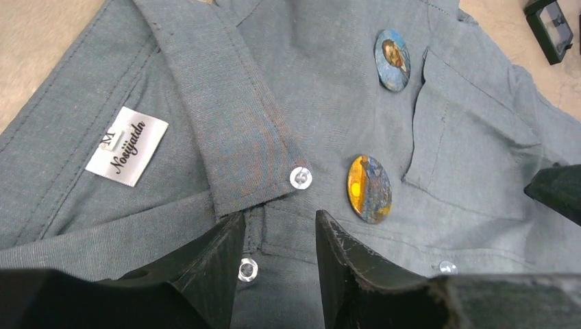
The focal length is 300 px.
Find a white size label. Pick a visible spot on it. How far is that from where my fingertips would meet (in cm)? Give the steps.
Where the fingertips would meet: at (279, 217), depth ~ 14.8 cm
White size label: at (127, 145), depth ~ 13.0 cm
Ahead = object depth - fingertip depth = 13.0 - 14.8 = -1.8 cm
Right of the fingertips ~ -6.7 cm
Down from the fingertips ~ -3.5 cm
Straight-line distance = sqrt(ahead**2 + right**2 + down**2) = sqrt((-1.8)**2 + (-6.7)**2 + (-3.5)**2) = 7.8 cm
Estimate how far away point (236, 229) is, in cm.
12.8
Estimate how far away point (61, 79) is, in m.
0.124
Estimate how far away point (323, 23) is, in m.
0.186
